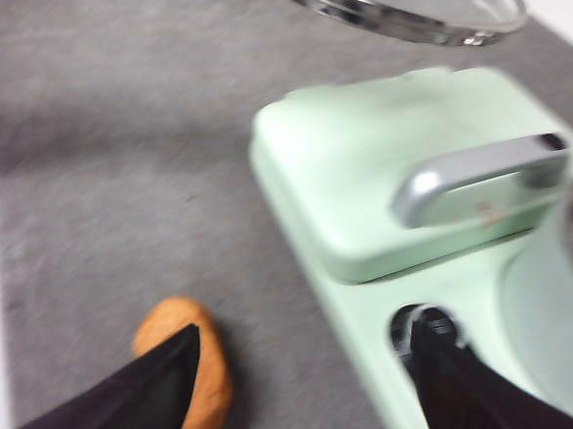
How much left-right adjustment before the fingers are lined up with the potatoes at (210, 393)? Use centimetres.
Left by 5.7 cm.
Does the hand have to go higher or lower in its camera image to point at the potatoes at (210, 393)?
Down.
How far ahead of the fingertips is the potatoes at (210, 393), measured along the gripper's pointing direction? Use centimetres.
10.9 cm.
